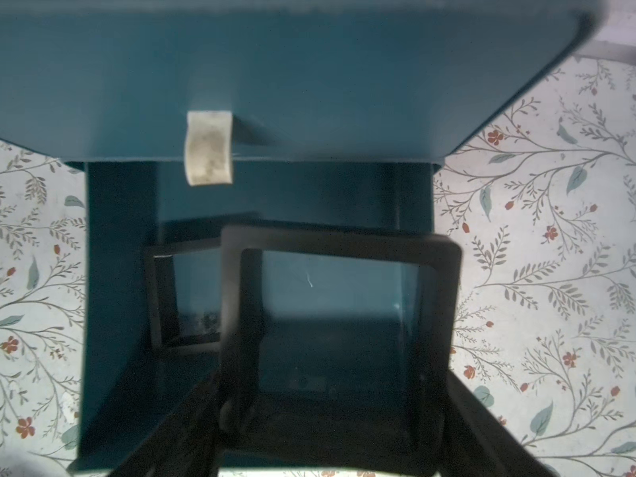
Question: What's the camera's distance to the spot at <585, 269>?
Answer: 257 millimetres

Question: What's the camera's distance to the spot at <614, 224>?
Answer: 259 millimetres

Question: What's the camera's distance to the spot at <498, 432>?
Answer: 64 millimetres

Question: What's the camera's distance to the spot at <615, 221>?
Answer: 259 millimetres

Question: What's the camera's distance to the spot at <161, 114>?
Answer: 88 millimetres

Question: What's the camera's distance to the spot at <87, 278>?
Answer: 143 millimetres

